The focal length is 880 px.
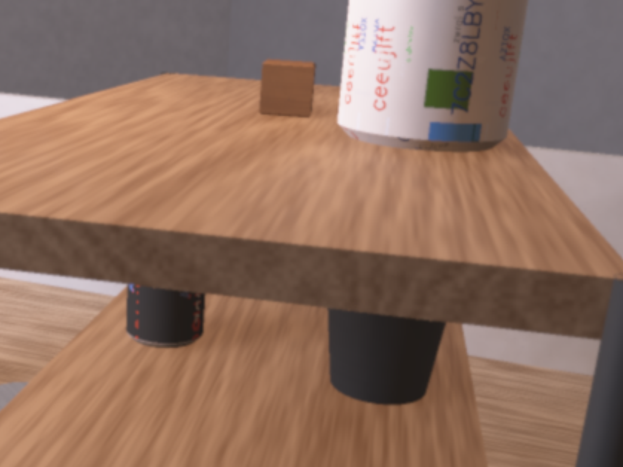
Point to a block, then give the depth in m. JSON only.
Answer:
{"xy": [287, 88], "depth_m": 0.521}

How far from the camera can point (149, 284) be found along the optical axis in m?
0.254

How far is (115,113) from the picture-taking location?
0.482 meters

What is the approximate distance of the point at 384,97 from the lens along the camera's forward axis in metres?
0.429

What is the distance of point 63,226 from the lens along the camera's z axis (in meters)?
0.253

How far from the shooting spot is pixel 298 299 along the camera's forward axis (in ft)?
0.823

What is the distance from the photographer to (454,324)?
2.209 ft

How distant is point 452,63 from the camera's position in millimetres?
419
